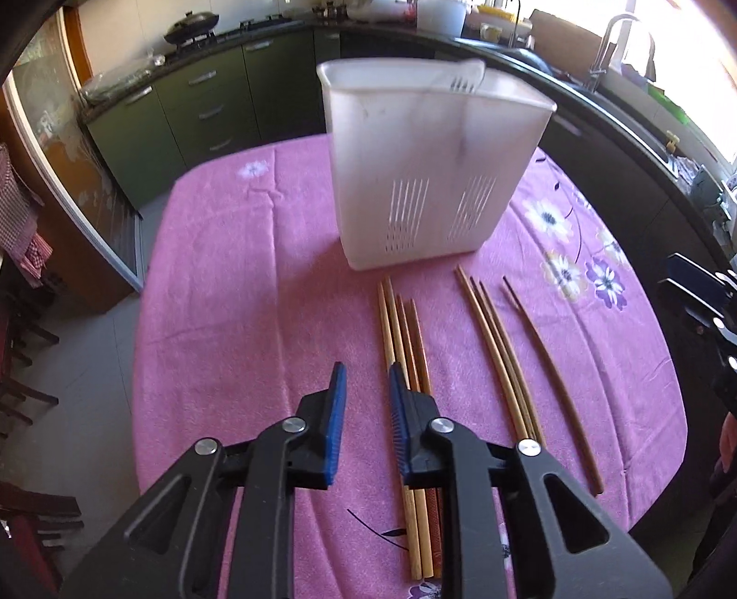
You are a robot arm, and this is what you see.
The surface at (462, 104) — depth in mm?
115 millimetres.
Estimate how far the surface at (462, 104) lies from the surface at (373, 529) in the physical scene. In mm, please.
259 millimetres.
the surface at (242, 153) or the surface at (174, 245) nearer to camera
The surface at (174, 245).
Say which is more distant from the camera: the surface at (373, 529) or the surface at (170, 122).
The surface at (170, 122).
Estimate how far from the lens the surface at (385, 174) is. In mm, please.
152 millimetres.
